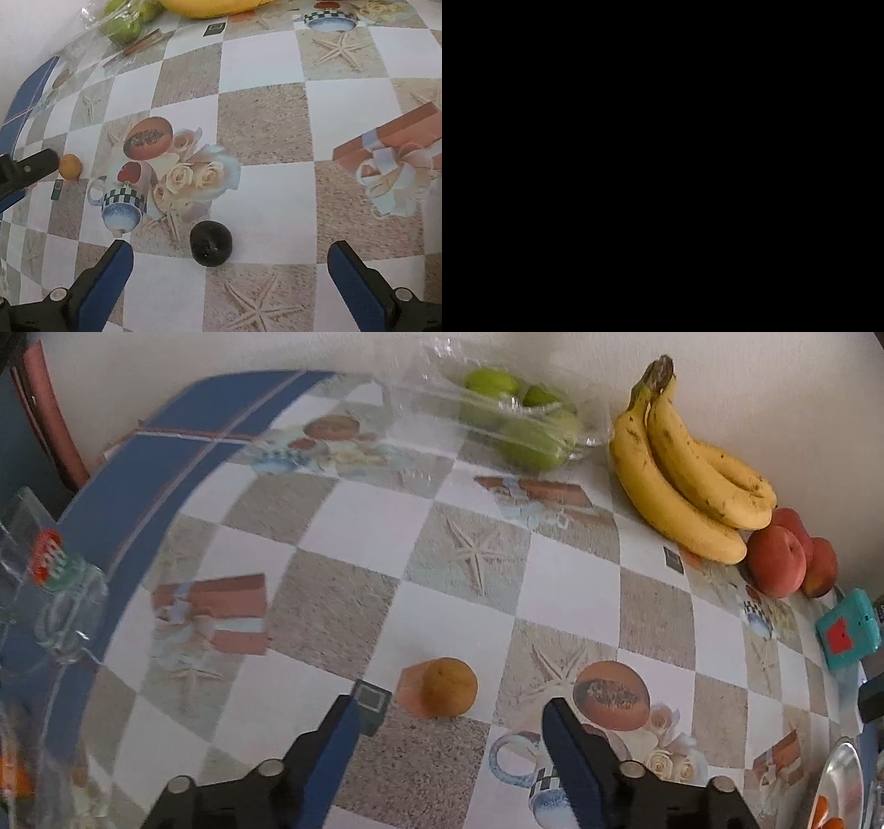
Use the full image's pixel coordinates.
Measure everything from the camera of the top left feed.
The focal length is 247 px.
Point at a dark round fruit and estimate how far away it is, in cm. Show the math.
Location: (210, 243)
Edge pixels: (209, 219), (213, 267)
Size in pixels = √((213 − 209)² + (267 − 219)²) = 48 px
Physical size ≈ 2.7 cm
Distance = focal length × physical size ÷ size in pixels = 247 × 2.7 ÷ 48 = 13.9 cm
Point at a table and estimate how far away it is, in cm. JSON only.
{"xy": [266, 122], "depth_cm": 16.5}
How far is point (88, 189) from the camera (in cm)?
20.8
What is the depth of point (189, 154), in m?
0.179
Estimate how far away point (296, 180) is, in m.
0.145
